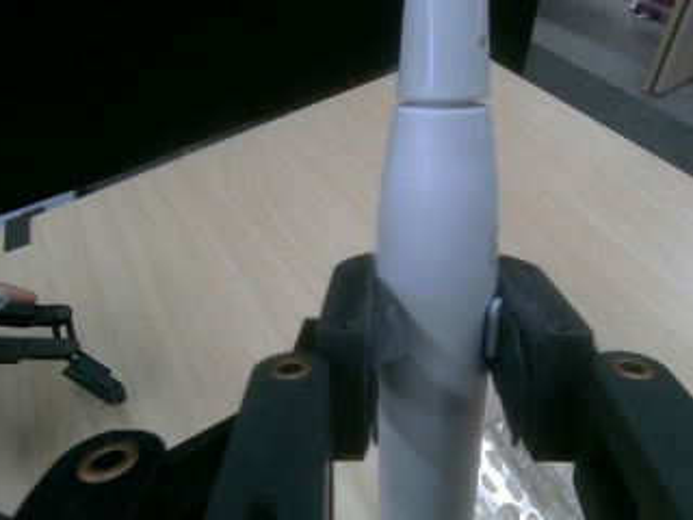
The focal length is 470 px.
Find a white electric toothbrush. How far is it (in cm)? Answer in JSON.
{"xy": [438, 189], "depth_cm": 8.2}
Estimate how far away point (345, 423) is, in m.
0.075
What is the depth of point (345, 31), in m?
0.662
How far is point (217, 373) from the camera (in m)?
0.332
